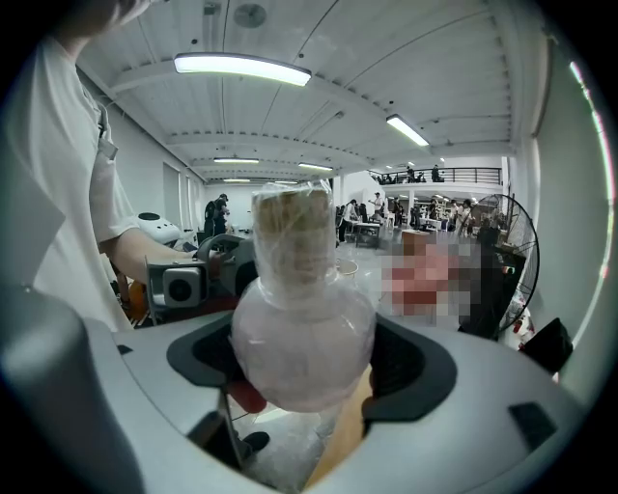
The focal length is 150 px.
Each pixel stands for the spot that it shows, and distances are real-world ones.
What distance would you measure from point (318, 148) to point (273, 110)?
1.901 m

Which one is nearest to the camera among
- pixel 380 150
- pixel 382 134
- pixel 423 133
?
pixel 423 133

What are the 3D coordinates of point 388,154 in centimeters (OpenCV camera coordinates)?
(249.0, -276.6, 373.5)

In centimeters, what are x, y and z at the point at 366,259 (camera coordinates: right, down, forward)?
(164.5, 39.9, 390.6)

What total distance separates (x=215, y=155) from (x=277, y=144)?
2291 mm

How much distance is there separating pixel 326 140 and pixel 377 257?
3.432 m

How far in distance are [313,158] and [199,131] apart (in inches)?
136.75

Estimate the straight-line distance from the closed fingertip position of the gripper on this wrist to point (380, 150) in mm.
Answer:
4902

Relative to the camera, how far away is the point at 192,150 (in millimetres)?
3127

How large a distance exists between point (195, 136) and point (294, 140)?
2.338m

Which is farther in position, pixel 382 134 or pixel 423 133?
pixel 382 134

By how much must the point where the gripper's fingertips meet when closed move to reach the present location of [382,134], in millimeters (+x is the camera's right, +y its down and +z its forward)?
(1689, -2518, 2486)

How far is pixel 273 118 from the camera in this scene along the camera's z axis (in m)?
2.191

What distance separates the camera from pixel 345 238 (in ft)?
19.652

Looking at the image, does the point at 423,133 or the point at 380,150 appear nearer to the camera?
the point at 423,133

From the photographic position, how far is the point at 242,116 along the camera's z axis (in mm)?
2010

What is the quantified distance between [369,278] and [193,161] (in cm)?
638.0

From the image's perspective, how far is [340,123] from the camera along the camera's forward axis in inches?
94.09

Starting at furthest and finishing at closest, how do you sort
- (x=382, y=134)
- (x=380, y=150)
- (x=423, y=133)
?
(x=380, y=150) → (x=382, y=134) → (x=423, y=133)

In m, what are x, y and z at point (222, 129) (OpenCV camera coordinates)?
(-1.795, -2.438, 2.354)

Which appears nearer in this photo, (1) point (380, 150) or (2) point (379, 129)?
(2) point (379, 129)

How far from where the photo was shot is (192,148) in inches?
116.15

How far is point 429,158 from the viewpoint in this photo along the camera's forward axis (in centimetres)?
298.1

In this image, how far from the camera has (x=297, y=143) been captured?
331.7 centimetres

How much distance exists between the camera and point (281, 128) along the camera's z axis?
8.600ft
